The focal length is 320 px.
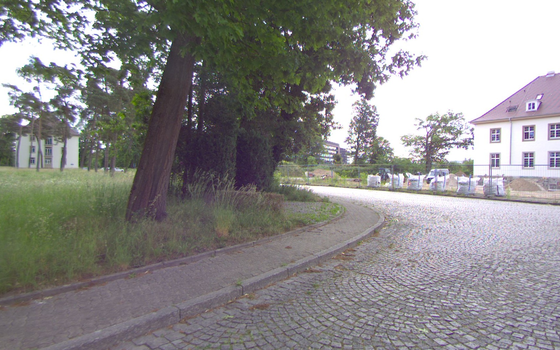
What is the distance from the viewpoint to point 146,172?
651 centimetres

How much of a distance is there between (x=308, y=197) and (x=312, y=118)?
8.64 meters

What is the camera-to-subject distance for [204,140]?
444 inches

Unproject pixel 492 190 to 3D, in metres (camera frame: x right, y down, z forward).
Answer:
(13.68, 0.97, 20.92)

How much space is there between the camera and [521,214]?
11486mm

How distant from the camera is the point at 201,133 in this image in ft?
37.9

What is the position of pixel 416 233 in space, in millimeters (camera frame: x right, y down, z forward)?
(3304, 1353, 7843)

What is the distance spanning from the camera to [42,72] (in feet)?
19.8

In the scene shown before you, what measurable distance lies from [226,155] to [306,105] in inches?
460

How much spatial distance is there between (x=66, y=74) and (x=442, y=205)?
540 inches

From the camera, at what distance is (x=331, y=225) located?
8.27 meters

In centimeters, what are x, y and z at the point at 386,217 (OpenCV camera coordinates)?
(364, 138, 1102)

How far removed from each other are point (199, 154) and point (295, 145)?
11633 millimetres

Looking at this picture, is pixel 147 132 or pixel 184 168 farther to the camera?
pixel 184 168

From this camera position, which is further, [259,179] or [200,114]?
[259,179]

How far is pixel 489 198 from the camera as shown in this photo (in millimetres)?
17404

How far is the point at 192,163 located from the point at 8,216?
5674 mm

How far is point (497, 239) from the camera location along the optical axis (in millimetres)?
7080

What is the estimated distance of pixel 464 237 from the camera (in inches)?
292

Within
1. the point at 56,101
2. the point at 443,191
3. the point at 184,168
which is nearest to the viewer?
the point at 184,168

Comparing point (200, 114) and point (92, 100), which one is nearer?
point (200, 114)

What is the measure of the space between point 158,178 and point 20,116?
9618cm

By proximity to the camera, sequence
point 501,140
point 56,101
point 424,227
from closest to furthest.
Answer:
point 424,227 → point 501,140 → point 56,101
